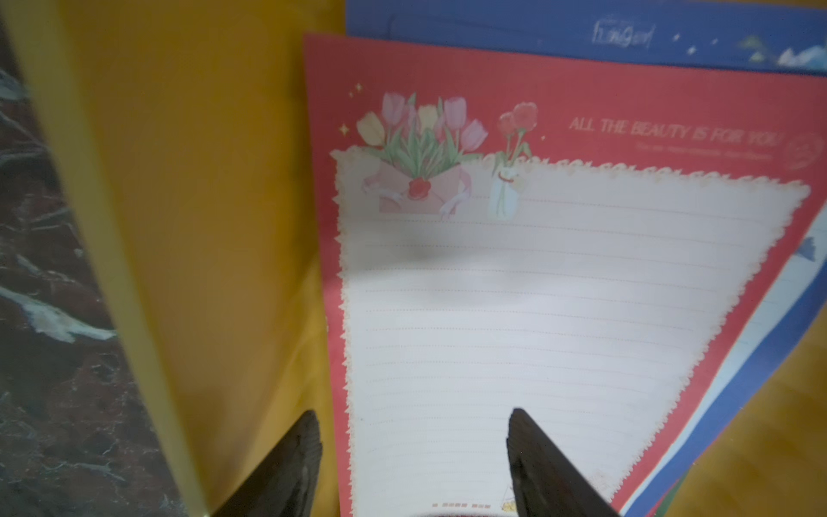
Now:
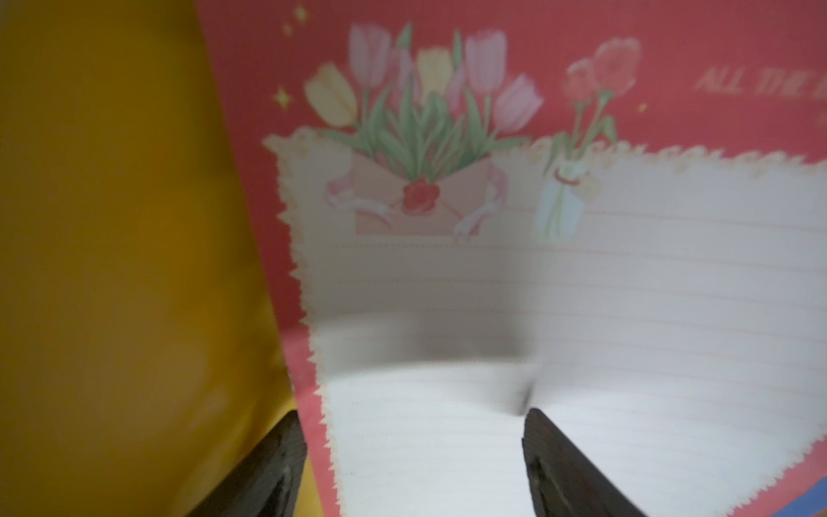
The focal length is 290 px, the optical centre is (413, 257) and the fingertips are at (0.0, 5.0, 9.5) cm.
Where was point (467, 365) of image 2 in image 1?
[453, 313]
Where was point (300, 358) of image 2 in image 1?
[334, 305]
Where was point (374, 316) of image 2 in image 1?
[387, 272]
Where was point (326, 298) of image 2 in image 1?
[356, 257]
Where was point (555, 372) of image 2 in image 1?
[511, 318]
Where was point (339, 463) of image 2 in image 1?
[353, 407]
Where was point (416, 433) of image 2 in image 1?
[413, 377]
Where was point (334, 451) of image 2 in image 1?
[350, 394]
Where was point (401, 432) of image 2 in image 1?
[401, 377]
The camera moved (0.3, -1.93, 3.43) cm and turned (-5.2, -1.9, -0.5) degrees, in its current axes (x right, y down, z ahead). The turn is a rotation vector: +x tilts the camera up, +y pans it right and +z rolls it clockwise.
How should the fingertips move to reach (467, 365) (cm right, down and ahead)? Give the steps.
Match in image 1: (453, 313)
Lens distortion: small
With the camera's turn undone = (453, 313) rotated by (5.2, 1.9, 0.5) degrees = (462, 287)
Shift in y = 287 − 365 = -78 px
Pixels from centre = 287 − 257 = 30 px
Depth = (focal length × move down − pixels from centre × move ahead) / shift = (290 × (-1.93) − 30 × 3.43) / (-78) = (-559.7 − 102.9) / (-78) = -662.6 / (-78) = 8.5 cm
Right of the camera ≈ 1.6 cm
Down from the camera ≈ 3.0 cm
Offset = (right, down, depth) − fingertips = (1.6, 3.0, 8.5) − (0.0, 5.0, 9.5) = (1.6, -2.0, -1.0) cm
Is that point where the fingertips would close? no
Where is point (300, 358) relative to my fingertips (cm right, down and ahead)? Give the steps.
Match in image 1: (334, 305)
Lens distortion: small
With the camera's turn undone = (334, 305) rotated by (5.2, 1.9, 0.5) degrees = (345, 277)
Shift in y = 277 − 358 = -81 px
Pixels from centre = 277 − 257 = 20 px
Depth = (focal length × move down − pixels from centre × move ahead) / shift = (290 × (-1.93) − 20 × 3.43) / (-81) = (-559.7 − 68.6) / (-81) = -628.3 / (-81) = 7.8 cm
Right of the camera = (x − centre x) × depth / focal length = (300 − 413) × 7.8 / 290 = -3.0 cm
Down from the camera = (y − centre y) × depth / focal length = (358 − 257) × 7.8 / 290 = 2.7 cm
Offset = (right, down, depth) − fingertips = (-3.0, 2.7, 7.8) − (0.0, 5.0, 9.5) = (-3.0, -2.3, -1.7) cm
Is that point where the fingertips would close? no
